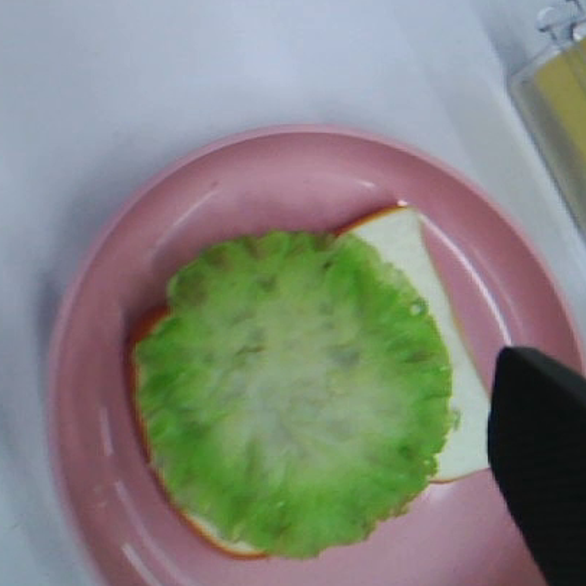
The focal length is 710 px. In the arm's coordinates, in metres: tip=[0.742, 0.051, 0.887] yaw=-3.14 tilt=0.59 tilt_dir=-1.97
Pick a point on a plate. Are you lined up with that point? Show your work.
Plate: at (286, 176)
Spot straight below the gripper: (122, 369)
Gap right in the image ≈ 0.063 m
Gap up in the image ≈ 0.076 m
Image right, in the arm's axes = (cos(yaw), sin(yaw)) = (cos(-3.14), sin(-3.14)) = (-1.000, -0.002)
Image up, in the arm's axes = (-sin(yaw), cos(yaw)) = (0.002, -1.000)
Move = gap right * image right + gap up * image up = 0.063 * (-1.000, -0.002) + 0.076 * (0.002, -1.000) = (-0.063, -0.076) m
Goal = tip + move = (0.742, 0.051) + (-0.063, -0.076) = (0.679, -0.025) m
Distance to move = sqrt((-0.063)^2 + (-0.076)^2) = 0.099 m
Lined up (within 0.02 m)? 0.099 >= 0.02, so no
